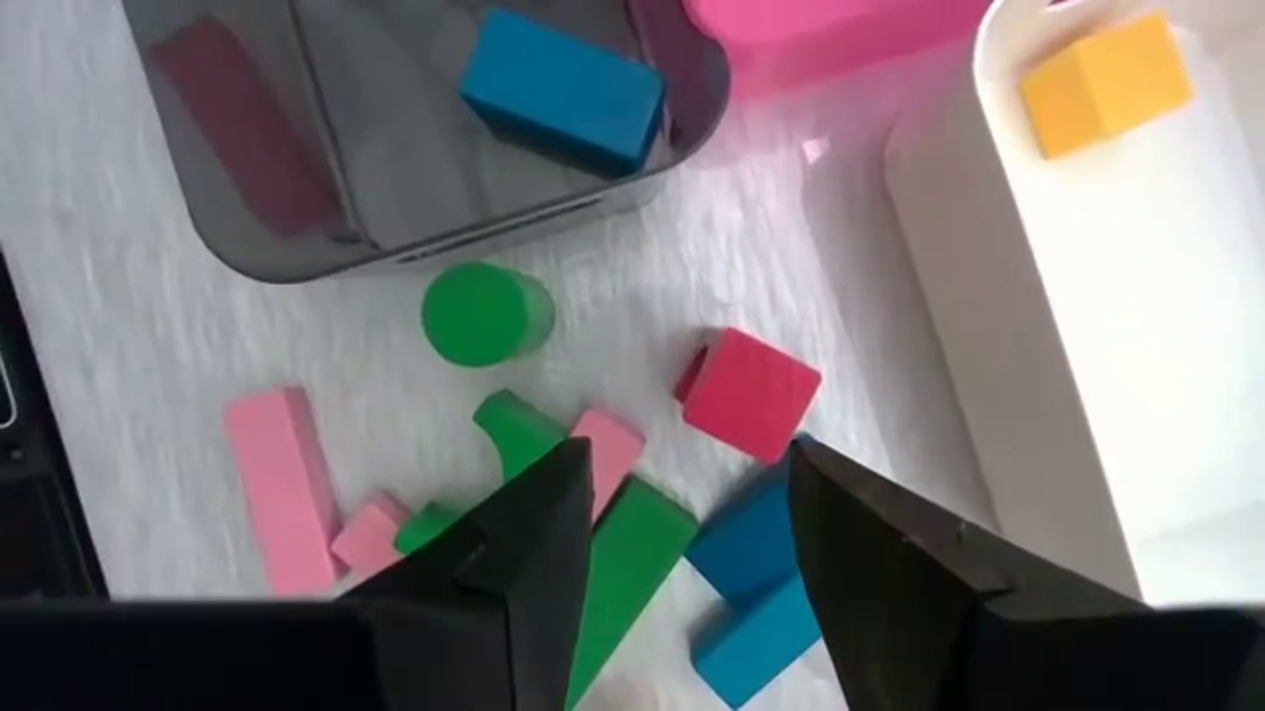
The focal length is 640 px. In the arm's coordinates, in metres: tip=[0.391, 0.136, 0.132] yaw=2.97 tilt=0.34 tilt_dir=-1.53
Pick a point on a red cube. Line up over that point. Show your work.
Red cube: at (752, 392)
Going straight down, the gripper lands at: (690, 415)
Gap right in the picture ≈ 0.017 m
Gap up in the picture ≈ 0.007 m
Picture right, in the arm's axes = (cos(yaw), sin(yaw)) = (cos(2.97), sin(2.97)) = (-0.985, 0.171)
Picture up, in the arm's axes = (-sin(yaw), cos(yaw)) = (-0.171, -0.985)
Move = gap right · picture right + gap up · picture up = 0.017 · (-0.985, 0.171) + 0.007 · (-0.171, -0.985) = (-0.018, -0.004) m
New position = tip + move = (0.391, 0.136) + (-0.018, -0.004) = (0.373, 0.132) m
Length of the move = √((-0.018)² + (-0.004)²) = 0.018 m
Lined up to begin with (within 0.02 m)? 0.018 < 0.02, so yes
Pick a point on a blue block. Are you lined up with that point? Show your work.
Blue block: at (564, 89)
Going straight down, the gripper lands at: (690, 415)
Gap right in the picture ≈ -0.040 m
Gap up in the picture ≈ 0.101 m
Picture right, in the arm's axes = (cos(yaw), sin(yaw)) = (cos(2.97), sin(2.97)) = (-0.985, 0.171)
Picture up, in the arm's axes = (-sin(yaw), cos(yaw)) = (-0.171, -0.985)
Move = gap right · picture right + gap up · picture up = -0.040 · (-0.985, 0.171) + 0.101 · (-0.171, -0.985) = (0.022, -0.106) m
New position = tip + move = (0.391, 0.136) + (0.022, -0.106) = (0.413, 0.030) m
Length of the move = √(0.022² + (-0.106)²) = 0.108 m
Lined up (within 0.02 m)? 0.108 ≥ 0.02, so no
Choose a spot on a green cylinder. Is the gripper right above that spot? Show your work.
Green cylinder: at (485, 313)
Going straight down, the gripper lands at: (690, 415)
Gap right in the picture ≈ -0.057 m
Gap up in the picture ≈ 0.029 m
Picture right, in the arm's axes = (cos(yaw), sin(yaw)) = (cos(2.97), sin(2.97)) = (-0.985, 0.171)
Picture up, in the arm's axes = (-sin(yaw), cos(yaw)) = (-0.171, -0.985)
Move = gap right · picture right + gap up · picture up = -0.057 · (-0.985, 0.171) + 0.029 · (-0.171, -0.985) = (0.051, -0.038) m
New position = tip + move = (0.391, 0.136) + (0.051, -0.038) = (0.442, 0.098) m
Length of the move = √(0.051² + (-0.038)²) = 0.064 m
Lined up (within 0.02 m)? 0.064 ≥ 0.02, so no
